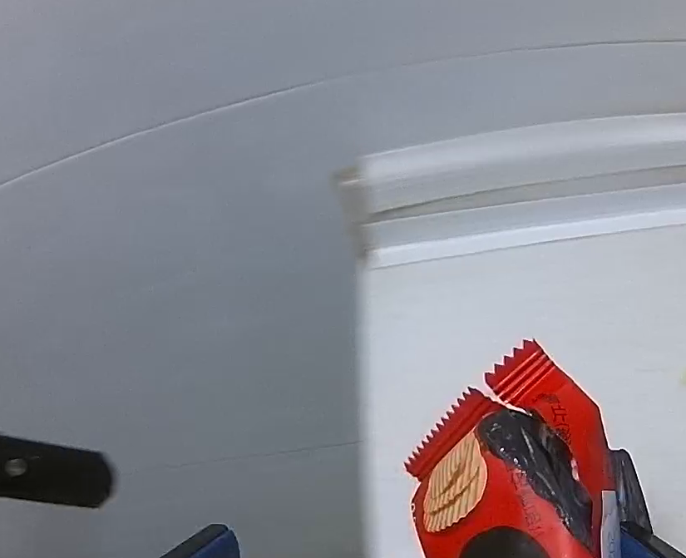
If you stretched a string from the spot at pixel (603, 340) straight to the red snack wrapper near (520, 548), how long would it be?
=> 19.6 centimeters
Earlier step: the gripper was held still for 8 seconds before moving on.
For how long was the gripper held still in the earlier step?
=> 8 seconds
Which is closest to the camera between the spot at pixel (174, 258) and the spot at pixel (641, 120)?
=> the spot at pixel (641, 120)
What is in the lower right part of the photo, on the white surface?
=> red snack packaging
Find the distance between the red snack wrapper near (520, 548) and the camera.
=> 9.6 centimeters
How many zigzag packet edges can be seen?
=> two
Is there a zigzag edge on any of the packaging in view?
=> Yes, the packaging has zigzag edges.
